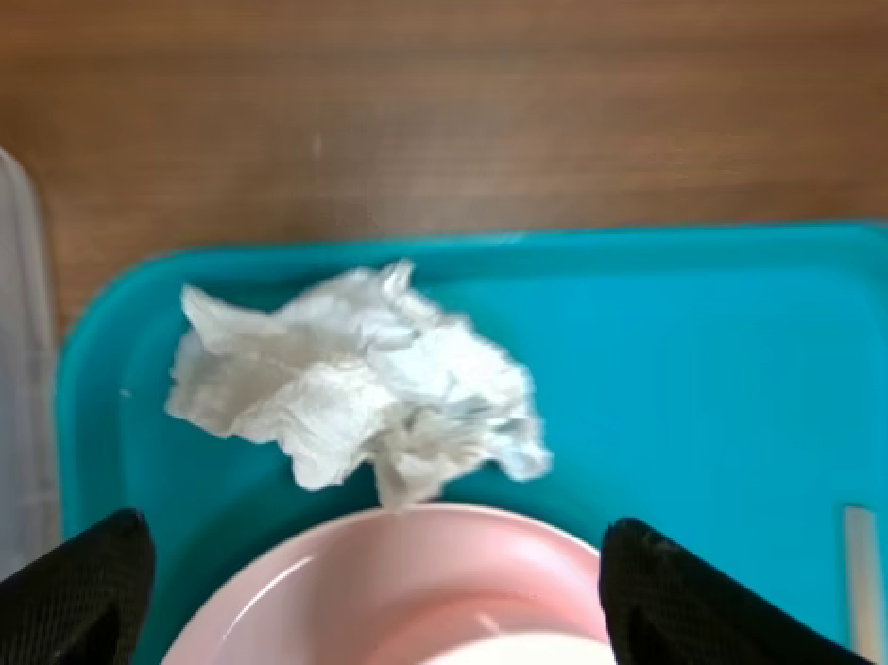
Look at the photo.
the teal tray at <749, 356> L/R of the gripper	Right.
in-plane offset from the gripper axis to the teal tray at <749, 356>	Right by 128 mm, then down by 29 mm.
